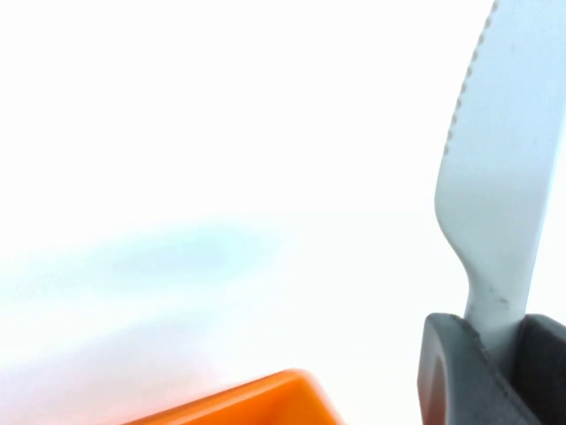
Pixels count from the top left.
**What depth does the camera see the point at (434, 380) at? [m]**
Looks like 0.100m.

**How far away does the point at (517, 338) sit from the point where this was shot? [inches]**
That's 4.3in.

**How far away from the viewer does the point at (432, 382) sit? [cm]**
It's about 10.2cm away.

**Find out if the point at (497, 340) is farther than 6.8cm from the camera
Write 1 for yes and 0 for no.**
1

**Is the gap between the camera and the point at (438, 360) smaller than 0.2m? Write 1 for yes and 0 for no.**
1

